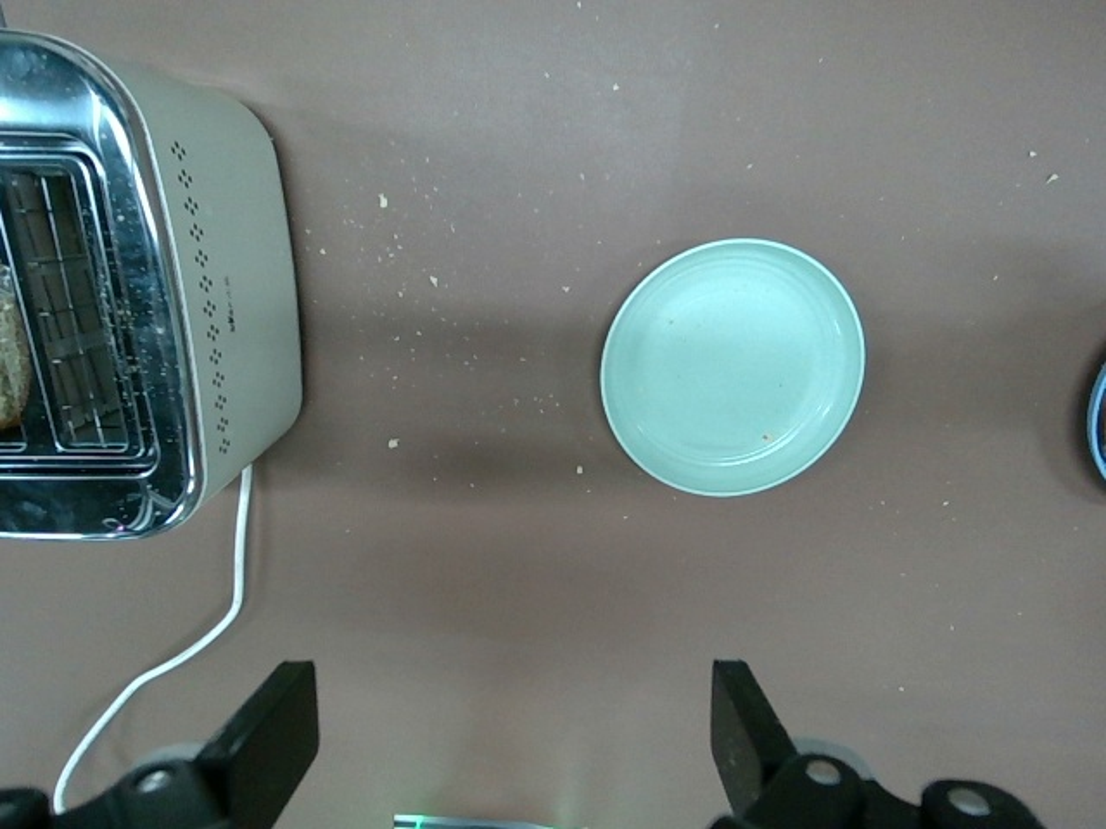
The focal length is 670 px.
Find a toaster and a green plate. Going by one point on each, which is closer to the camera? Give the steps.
Toaster: at (151, 320), depth ~ 32.3 cm
Green plate: at (731, 372), depth ~ 52.1 cm
Compare the depths: 32.3 < 52.1
Closer to the camera: toaster
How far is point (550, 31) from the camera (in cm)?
44.8
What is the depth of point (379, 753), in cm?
64.0
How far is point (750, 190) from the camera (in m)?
0.483
